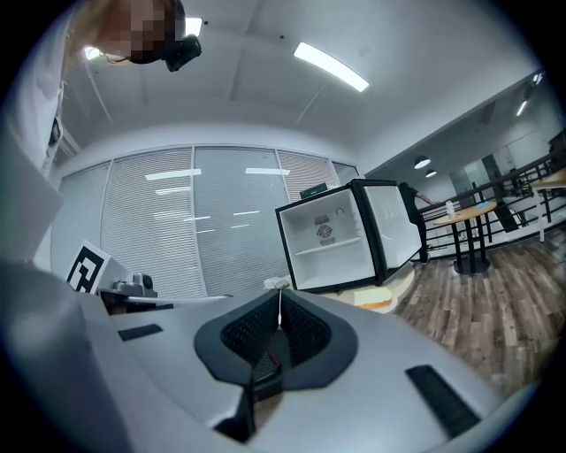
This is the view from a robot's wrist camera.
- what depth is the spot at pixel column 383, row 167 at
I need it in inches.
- 99.4 in
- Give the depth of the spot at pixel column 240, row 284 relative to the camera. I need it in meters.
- 1.157 m
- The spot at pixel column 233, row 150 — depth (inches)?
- 58.7 in
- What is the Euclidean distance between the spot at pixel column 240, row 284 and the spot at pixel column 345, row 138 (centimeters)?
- 371.0 cm
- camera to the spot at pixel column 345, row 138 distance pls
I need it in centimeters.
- 279.2 cm
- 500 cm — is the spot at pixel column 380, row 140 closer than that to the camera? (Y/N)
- Y
